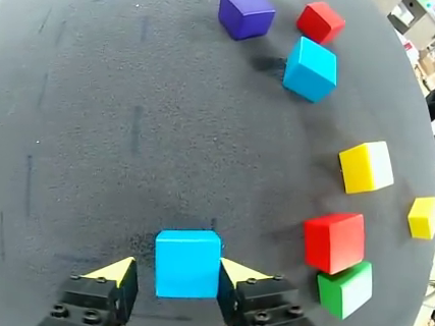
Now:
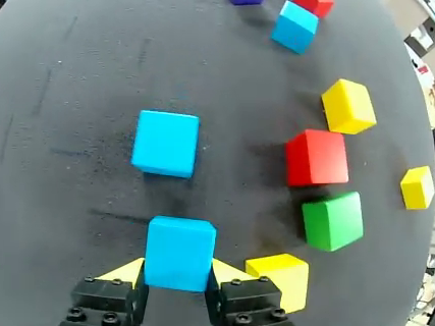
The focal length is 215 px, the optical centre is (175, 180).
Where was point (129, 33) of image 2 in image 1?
[113, 96]
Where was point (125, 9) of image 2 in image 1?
[104, 59]
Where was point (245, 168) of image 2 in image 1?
[262, 258]
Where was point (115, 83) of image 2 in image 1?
[108, 171]
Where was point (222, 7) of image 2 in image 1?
[220, 46]
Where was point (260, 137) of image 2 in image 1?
[277, 221]
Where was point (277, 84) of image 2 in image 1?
[294, 150]
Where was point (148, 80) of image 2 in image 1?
[146, 167]
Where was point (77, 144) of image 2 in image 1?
[80, 246]
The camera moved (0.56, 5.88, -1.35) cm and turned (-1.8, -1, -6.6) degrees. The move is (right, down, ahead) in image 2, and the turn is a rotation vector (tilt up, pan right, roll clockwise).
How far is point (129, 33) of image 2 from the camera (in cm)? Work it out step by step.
Match in image 1: (113, 96)
Lens distortion: too large to triangulate
Depth by eye ≈ 15.0 cm
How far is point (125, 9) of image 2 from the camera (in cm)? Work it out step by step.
Match in image 1: (104, 59)
Lens distortion: too large to triangulate
Depth by eye ≈ 15.4 cm
